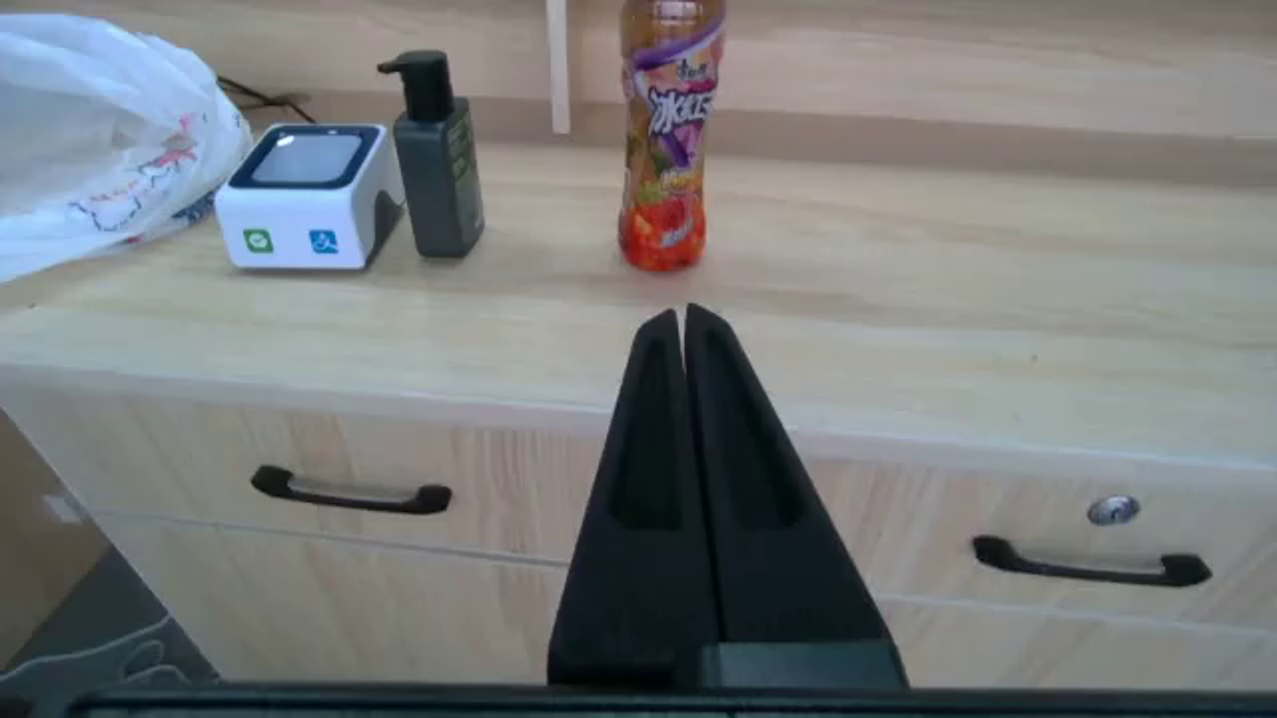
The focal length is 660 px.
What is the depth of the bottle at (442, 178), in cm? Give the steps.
Actual size ≈ 13.4 cm
Endpoints: (415, 52), (459, 257)
Apparent size = sqrt((459 - 415)^2 + (257 - 52)^2) = 210 px
Distance = focal length * actual size / apparent size = 660 * 13.4 / 210 = 42.1 cm
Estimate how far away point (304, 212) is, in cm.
43.4
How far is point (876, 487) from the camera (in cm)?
36.7
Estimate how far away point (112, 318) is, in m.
0.433
